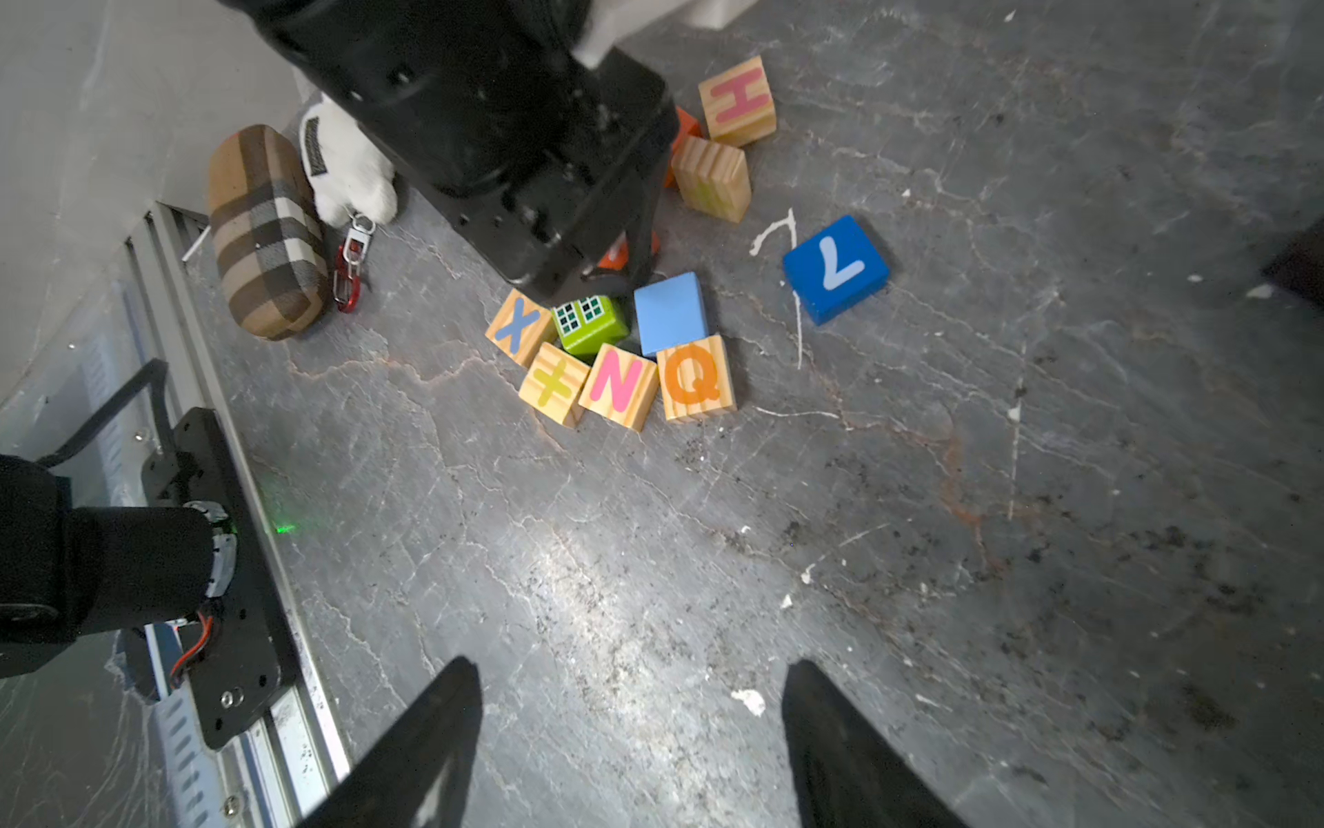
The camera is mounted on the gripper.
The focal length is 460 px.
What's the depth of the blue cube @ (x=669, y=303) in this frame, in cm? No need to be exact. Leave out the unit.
21
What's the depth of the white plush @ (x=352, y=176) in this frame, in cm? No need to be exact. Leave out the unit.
28
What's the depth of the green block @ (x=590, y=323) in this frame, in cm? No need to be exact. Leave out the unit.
21
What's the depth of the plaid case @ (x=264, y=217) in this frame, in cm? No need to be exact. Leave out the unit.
29
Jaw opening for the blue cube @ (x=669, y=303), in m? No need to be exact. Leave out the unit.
0.03
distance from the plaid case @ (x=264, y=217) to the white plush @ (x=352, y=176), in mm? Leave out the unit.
69
